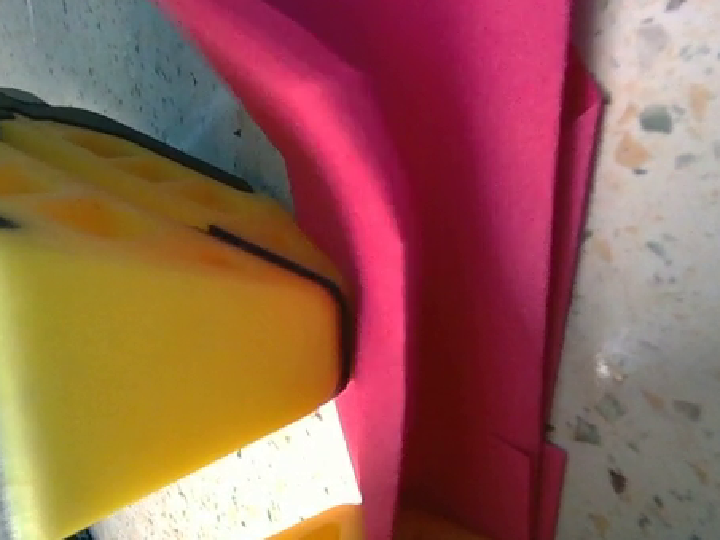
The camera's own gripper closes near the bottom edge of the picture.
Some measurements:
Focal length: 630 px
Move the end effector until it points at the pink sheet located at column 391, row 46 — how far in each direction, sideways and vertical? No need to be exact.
right by 0 centimeters, up by 7 centimeters
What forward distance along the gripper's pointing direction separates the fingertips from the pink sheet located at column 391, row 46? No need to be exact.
1 centimeter
